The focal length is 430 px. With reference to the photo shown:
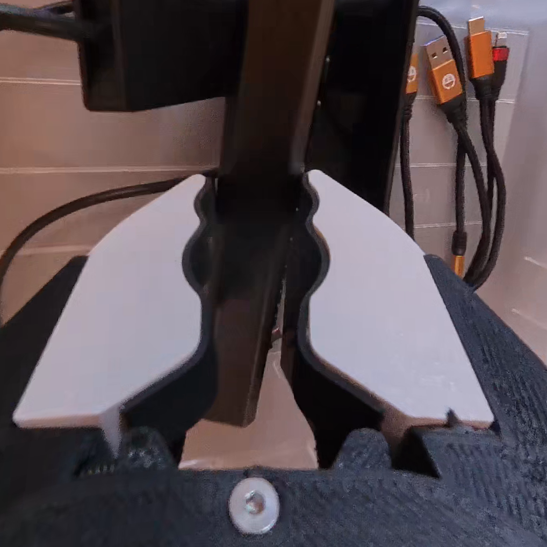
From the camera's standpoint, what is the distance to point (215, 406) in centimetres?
16.7

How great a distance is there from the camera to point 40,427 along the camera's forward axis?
6.4 centimetres

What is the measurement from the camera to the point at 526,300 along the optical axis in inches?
10.12

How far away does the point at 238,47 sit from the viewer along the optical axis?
10.7 centimetres

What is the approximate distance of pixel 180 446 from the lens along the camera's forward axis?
0.602ft

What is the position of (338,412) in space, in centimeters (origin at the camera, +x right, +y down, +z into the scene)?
(1.0, 2.1, 7.5)

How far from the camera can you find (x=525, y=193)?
9.54 inches

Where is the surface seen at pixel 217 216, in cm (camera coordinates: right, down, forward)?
(-1.8, -1.9, 13.3)

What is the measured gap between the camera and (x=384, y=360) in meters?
0.075

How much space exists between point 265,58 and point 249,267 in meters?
0.064

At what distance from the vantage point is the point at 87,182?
0.572 ft

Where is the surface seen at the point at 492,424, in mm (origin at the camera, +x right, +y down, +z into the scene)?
(31, 21, 68)

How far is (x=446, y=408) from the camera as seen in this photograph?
69 mm
